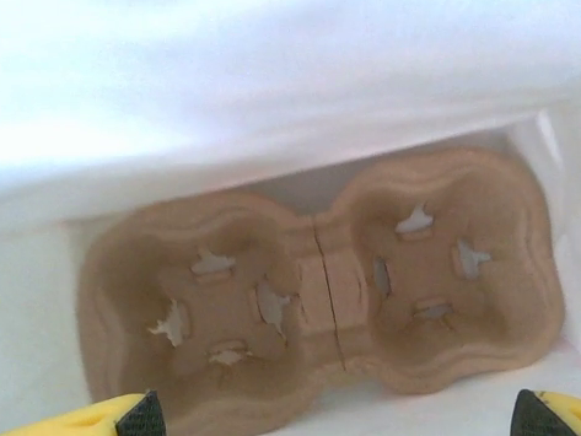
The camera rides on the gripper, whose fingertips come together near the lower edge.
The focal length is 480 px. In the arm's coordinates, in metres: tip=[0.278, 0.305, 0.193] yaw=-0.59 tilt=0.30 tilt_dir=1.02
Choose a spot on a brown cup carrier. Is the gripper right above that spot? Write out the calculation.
Brown cup carrier: at (324, 290)
Where the gripper would land: (339, 272)
Offset right in the picture ≈ -0.006 m
Offset up in the picture ≈ -0.008 m
Picture right, in the arm's axes = (cos(yaw), sin(yaw)) = (cos(-0.59), sin(-0.59)) = (0.831, -0.556)
Picture up, in the arm's axes = (-sin(yaw), cos(yaw)) = (0.556, 0.831)
Move = offset right × picture right + offset up × picture up = -0.006 × (0.831, -0.556) + (-0.008) × (0.556, 0.831) = (-0.009, -0.003) m
Goal = tip + move = (0.278, 0.305) + (-0.009, -0.003) = (0.269, 0.302) m
Length of the move = √((-0.009)² + (-0.003)²) = 0.009 m
Lined up (within 0.02 m)? 0.009 < 0.02, so yes
